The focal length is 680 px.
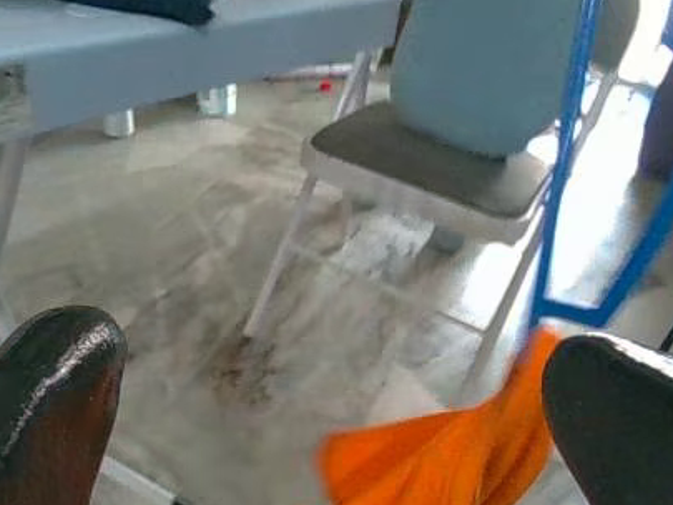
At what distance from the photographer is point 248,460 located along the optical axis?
1.011 meters

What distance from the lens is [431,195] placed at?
1.007m

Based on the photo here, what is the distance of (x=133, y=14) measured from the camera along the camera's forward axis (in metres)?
0.397

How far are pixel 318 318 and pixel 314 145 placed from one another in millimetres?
401

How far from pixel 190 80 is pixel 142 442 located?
73.8 centimetres

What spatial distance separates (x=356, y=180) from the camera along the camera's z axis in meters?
1.041

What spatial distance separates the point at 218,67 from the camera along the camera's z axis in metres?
0.432

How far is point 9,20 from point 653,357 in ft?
1.181

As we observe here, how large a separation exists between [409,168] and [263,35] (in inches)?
24.37

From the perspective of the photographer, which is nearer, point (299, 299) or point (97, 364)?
point (97, 364)

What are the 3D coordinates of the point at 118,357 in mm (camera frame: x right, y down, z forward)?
(-32, 15, 95)

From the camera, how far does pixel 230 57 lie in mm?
440

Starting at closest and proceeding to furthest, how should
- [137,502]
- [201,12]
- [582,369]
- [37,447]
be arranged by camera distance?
1. [37,447]
2. [582,369]
3. [201,12]
4. [137,502]

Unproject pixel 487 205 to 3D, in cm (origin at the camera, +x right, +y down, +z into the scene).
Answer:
(22.1, -6.8, 101.4)

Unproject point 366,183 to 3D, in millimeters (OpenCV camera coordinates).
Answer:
(44, -103, 1037)

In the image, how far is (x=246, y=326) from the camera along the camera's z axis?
1246mm

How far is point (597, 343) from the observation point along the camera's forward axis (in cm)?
9.5

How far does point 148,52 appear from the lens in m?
0.377

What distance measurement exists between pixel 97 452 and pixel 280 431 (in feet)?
3.344

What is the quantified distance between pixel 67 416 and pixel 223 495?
94.9 cm

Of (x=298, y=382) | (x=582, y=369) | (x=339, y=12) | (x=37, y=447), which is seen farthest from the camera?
(x=298, y=382)

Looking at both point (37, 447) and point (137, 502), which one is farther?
point (137, 502)

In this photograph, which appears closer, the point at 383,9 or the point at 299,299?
the point at 383,9
